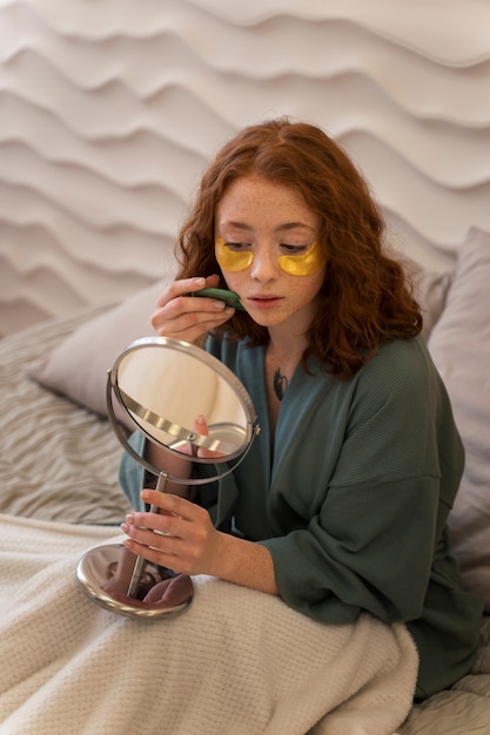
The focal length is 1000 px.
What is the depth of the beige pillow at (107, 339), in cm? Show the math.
Endpoints: (170, 280), (92, 411)
True span: about 31.0 cm
Apparent span = sqrt((170 - 92)^2 + (411 - 280)^2) = 152 px
Distance = focal length * true span / apparent span = 1000 * 31.0 / 152 = 203.9 cm
